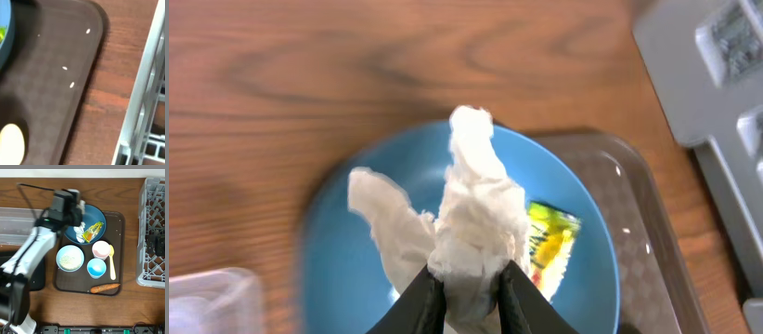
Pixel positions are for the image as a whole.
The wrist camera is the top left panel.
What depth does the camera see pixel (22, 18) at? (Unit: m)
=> approx. 0.39 metres
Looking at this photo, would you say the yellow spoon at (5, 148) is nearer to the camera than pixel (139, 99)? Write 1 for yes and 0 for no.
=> 0
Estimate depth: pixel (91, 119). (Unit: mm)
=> approx. 318 millimetres
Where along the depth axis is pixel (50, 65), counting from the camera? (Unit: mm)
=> approx. 353 millimetres
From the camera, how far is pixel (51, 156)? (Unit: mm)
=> approx. 310 millimetres
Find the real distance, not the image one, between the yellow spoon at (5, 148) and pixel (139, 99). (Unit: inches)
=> approx. 7 inches
